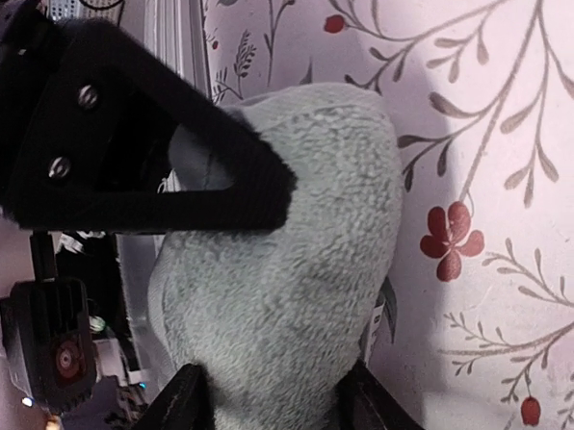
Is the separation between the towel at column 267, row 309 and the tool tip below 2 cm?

No.

